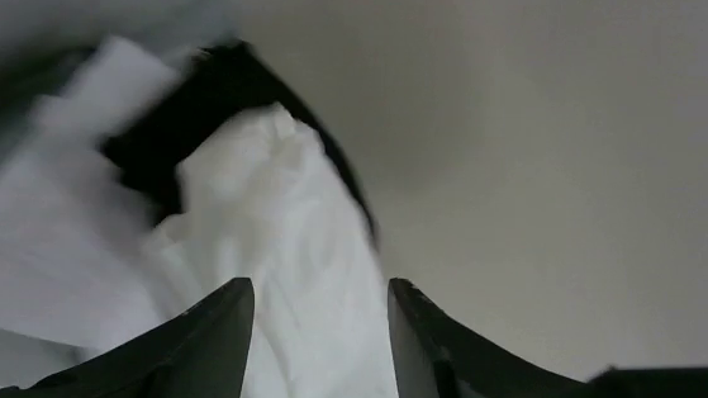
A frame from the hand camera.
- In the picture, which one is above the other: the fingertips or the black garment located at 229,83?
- The black garment located at 229,83
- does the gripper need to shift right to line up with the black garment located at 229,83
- No
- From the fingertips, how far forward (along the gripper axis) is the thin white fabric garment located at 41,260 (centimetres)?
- 4.2 centimeters
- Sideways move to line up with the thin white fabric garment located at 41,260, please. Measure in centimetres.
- Left 12.0 centimeters
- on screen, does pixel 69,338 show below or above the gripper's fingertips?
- Below
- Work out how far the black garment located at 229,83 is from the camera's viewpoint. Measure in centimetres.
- 25.5 centimeters
